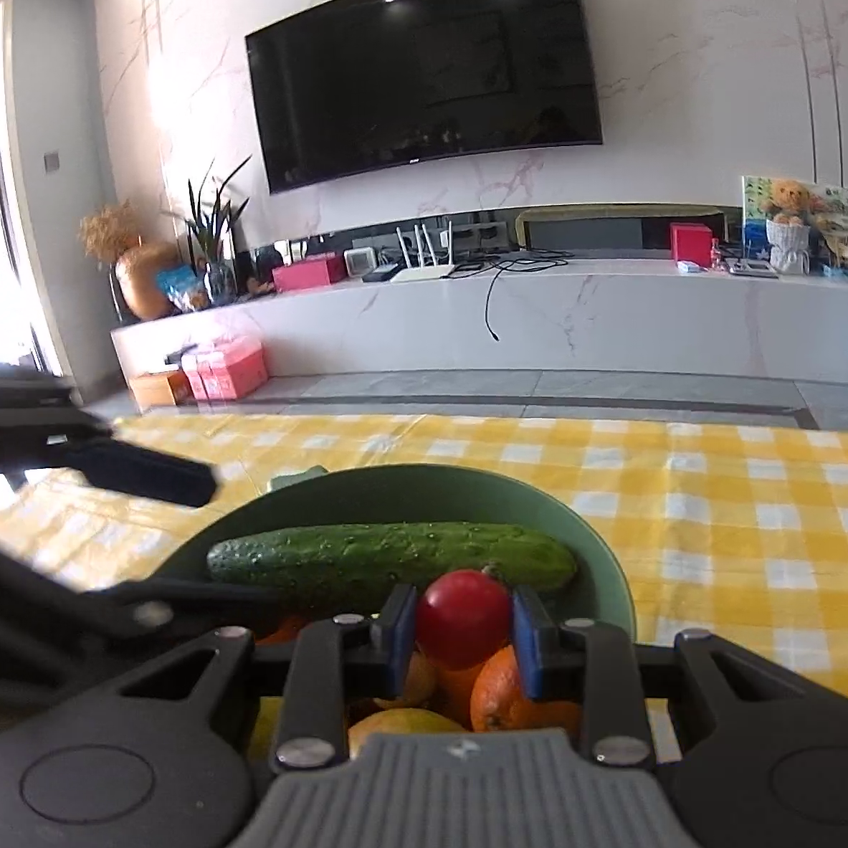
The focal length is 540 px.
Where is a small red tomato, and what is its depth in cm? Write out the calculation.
Location: (467, 609)
Edges: (463, 570), (463, 669)
Size in the image = 669 - 570 = 99 px
Real size ≈ 2.5 cm
Depth = focal length · real size / size in the image = 540 · 2.5 / 99 = 13.6 cm
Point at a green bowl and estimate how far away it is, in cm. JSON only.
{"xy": [419, 489], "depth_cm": 25.6}
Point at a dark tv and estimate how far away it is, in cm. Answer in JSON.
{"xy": [387, 76], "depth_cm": 141.6}
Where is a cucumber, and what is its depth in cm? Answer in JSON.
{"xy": [335, 568], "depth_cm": 20.7}
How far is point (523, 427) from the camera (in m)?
0.452
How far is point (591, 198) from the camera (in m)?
1.555
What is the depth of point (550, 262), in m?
1.620
